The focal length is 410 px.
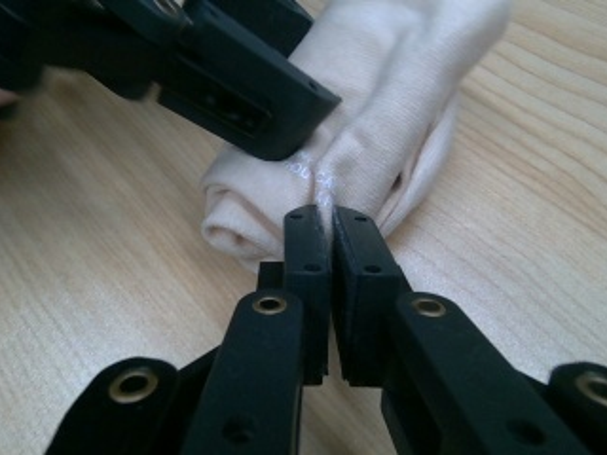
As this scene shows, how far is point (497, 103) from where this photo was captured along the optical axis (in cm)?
14.1

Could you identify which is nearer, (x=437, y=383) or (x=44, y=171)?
(x=437, y=383)

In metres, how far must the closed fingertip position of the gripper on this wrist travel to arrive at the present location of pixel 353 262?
0.04

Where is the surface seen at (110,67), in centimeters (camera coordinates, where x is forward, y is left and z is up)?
(6.4, 3.1, 2.5)

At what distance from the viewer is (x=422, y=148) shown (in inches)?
4.07

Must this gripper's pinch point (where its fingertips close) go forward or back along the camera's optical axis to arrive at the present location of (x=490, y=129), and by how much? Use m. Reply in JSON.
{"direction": "forward", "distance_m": 0.023}

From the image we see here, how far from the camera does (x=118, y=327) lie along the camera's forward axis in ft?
0.36

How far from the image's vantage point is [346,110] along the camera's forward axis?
9.9 centimetres

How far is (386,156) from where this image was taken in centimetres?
9.7

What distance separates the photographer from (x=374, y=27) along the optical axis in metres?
0.10

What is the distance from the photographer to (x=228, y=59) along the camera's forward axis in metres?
0.08

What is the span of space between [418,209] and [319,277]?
0.06m

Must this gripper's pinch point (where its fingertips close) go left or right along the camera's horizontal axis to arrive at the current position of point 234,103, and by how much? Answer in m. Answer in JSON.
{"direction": "left", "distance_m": 0.020}

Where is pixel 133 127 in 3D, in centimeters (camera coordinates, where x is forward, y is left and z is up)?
(14.4, 6.0, 3.5)

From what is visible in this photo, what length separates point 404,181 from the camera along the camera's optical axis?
103 mm

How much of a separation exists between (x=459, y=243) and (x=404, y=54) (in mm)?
53

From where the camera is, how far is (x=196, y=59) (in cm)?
7.5

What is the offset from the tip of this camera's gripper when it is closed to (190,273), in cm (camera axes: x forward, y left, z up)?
(0.3, 3.7, -0.5)

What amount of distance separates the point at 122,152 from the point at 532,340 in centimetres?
13.5

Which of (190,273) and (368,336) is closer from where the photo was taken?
(368,336)

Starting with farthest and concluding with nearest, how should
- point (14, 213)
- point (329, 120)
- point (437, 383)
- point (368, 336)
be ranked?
point (14, 213) → point (329, 120) → point (368, 336) → point (437, 383)

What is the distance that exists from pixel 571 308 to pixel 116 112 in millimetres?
156

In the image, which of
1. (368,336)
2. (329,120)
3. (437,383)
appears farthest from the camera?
(329,120)

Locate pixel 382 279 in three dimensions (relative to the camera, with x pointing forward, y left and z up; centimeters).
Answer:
(7.3, -1.4, -0.9)

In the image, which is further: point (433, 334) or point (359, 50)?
point (359, 50)

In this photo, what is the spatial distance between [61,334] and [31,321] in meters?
0.01

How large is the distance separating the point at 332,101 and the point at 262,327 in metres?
0.05
